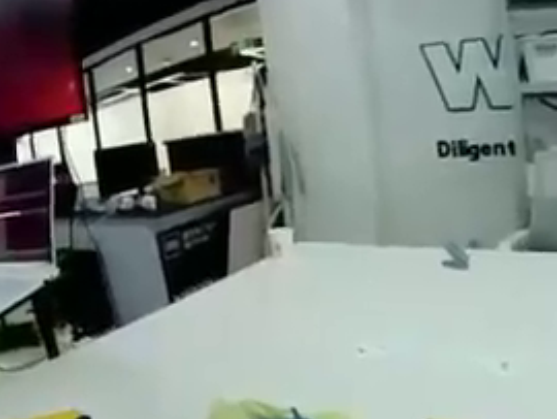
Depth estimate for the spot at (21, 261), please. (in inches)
Roughly 32.8 in
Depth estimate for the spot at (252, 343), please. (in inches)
Roughly 25.4 in
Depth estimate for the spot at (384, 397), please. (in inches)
Roughly 18.5 in
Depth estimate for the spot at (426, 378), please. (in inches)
Roughly 19.4 in
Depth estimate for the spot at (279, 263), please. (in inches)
Roughly 40.2 in
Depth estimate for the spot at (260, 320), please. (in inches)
Roughly 28.5 in
